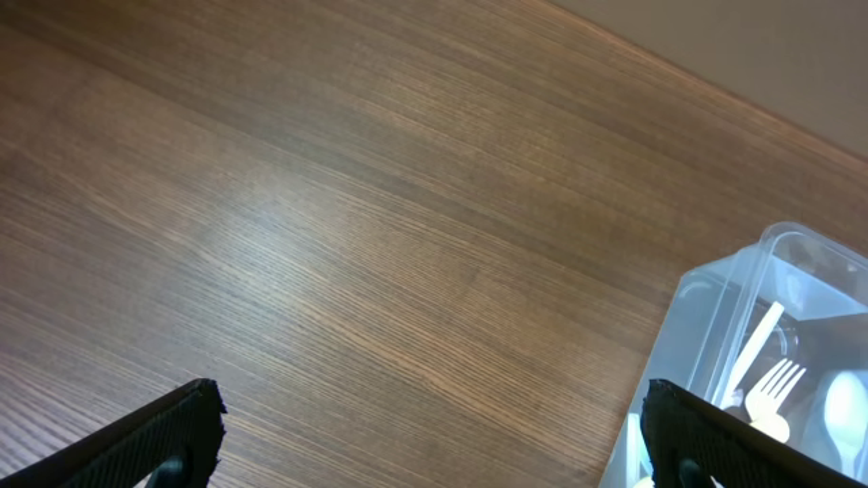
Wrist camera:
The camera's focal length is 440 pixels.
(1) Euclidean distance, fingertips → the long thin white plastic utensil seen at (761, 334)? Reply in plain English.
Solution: Estimated at 37.5 centimeters.
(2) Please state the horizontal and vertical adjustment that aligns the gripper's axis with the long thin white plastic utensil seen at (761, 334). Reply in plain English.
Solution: It's 26.6 centimeters to the right and 14.9 centimeters down.
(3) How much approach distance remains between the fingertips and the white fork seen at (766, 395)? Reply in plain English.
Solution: Approx. 19.0 centimeters.
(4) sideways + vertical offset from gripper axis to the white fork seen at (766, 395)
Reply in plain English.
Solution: In gripper coordinates, pointing the fingers straight at the white fork seen at (766, 395) calls for a shift of 26.5 centimeters to the right and 18.9 centimeters down.
